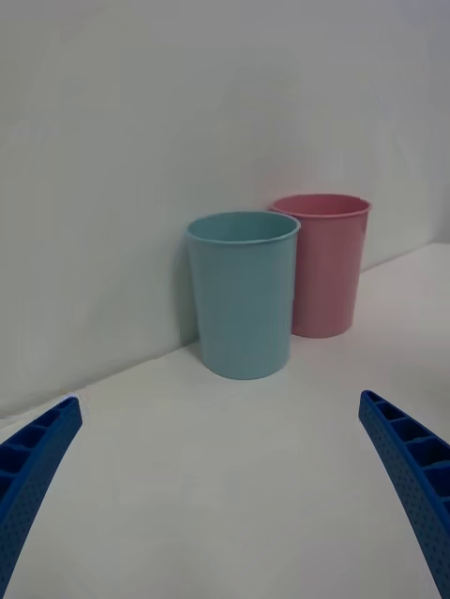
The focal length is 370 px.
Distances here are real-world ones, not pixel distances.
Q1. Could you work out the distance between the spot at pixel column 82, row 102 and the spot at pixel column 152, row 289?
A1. Approx. 270 millimeters

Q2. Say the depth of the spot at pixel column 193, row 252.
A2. Approx. 500 millimeters

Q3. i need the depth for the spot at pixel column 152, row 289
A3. Approx. 583 millimeters

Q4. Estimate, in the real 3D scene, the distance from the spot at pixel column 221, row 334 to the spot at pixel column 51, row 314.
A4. Approx. 239 millimeters

